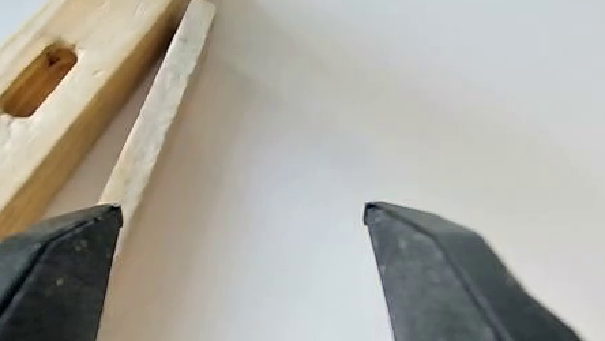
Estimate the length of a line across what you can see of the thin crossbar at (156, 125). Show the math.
Physical span ≈ 1.1 cm
Endpoints: (137, 117), (170, 131)
Span in pixels = √((170 - 137)² + (131 - 117)²) = 36 px
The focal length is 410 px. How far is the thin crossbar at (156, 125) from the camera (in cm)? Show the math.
Depth = focal length × physical span / span in pixels = 410 × 1.1 / 36 = 12.5 cm
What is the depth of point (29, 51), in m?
0.118
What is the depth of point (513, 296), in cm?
6.0
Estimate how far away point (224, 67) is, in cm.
16.9
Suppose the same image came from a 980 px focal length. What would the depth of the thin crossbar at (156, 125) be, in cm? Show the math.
Depth = focal length × physical span / span in pixels = 980 × 1.1 / 36 = 29.9 cm
